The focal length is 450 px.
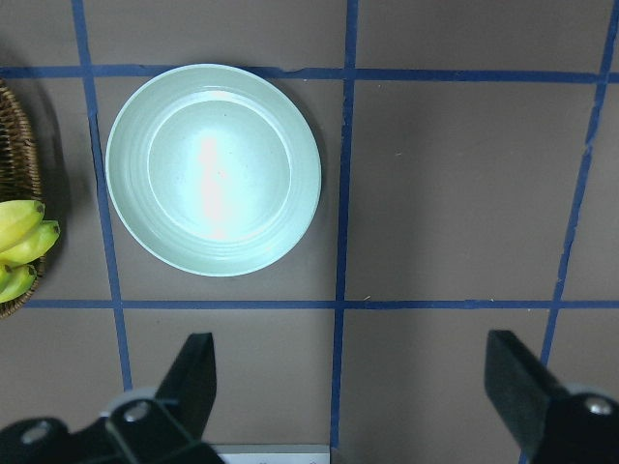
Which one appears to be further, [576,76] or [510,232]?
[510,232]

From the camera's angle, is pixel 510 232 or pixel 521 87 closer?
pixel 521 87

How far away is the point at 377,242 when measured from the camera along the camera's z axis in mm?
469

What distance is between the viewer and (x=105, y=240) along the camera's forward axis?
46.0 centimetres

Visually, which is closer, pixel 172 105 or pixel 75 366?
pixel 172 105

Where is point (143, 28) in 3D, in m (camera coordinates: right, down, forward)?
(-0.153, -0.178, 0.397)

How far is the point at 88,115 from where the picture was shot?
16.53 inches

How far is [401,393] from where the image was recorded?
53.3cm

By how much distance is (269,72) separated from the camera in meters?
0.412

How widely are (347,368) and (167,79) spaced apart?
35.6cm

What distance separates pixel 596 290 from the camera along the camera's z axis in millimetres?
496

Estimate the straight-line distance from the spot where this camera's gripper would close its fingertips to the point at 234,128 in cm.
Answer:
30.8

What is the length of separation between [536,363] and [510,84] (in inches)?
14.49

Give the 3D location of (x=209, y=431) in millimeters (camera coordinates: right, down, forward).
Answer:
(-130, 241, 543)

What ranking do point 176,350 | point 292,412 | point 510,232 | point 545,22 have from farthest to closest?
point 292,412, point 176,350, point 510,232, point 545,22

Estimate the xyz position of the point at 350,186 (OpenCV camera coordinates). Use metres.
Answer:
(0.033, -0.044, 0.449)

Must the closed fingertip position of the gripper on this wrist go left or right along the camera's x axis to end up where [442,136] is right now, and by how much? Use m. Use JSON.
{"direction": "right", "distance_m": 0.109}

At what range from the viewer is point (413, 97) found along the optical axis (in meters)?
0.423

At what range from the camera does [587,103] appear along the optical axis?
0.430 meters

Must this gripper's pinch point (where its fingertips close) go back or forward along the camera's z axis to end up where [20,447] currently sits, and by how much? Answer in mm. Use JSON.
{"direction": "back", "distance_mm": 71}

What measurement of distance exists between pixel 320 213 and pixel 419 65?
16.7cm

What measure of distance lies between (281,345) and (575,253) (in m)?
0.333

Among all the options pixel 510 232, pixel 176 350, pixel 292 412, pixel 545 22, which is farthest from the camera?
pixel 292 412

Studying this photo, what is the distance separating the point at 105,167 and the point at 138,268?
0.352 feet

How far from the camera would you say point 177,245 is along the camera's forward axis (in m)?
0.448

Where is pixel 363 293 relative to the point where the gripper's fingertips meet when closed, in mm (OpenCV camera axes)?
(38, 29, 329)

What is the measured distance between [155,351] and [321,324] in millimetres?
188
